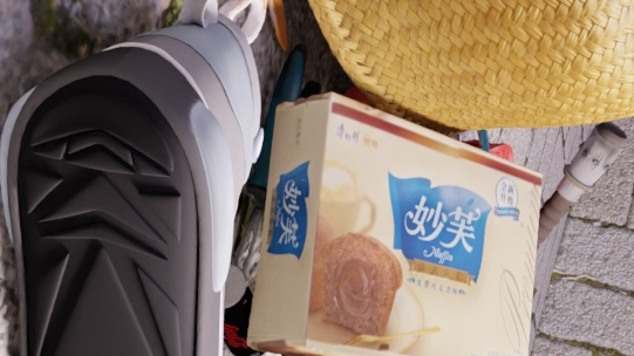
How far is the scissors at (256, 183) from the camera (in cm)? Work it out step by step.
Edges: (305, 54), (233, 265)
Real size across the line of sight ≈ 14.4 cm
Size in the image = √((305 − 233)² + (265 − 54)²) = 223 px
Focal length ≈ 1080 px
Distance from the camera = focal length × real size / size in the image = 1080 × 14.4 / 223 = 69.7 cm
